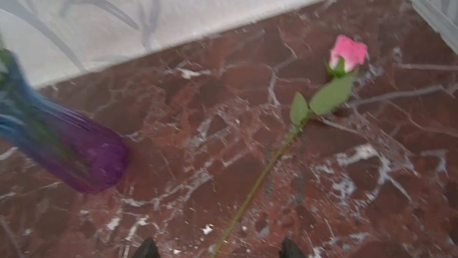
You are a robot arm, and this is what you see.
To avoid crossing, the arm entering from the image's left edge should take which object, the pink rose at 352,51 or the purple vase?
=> the purple vase
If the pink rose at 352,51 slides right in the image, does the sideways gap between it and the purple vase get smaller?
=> no
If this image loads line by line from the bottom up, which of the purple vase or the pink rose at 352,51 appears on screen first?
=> the purple vase
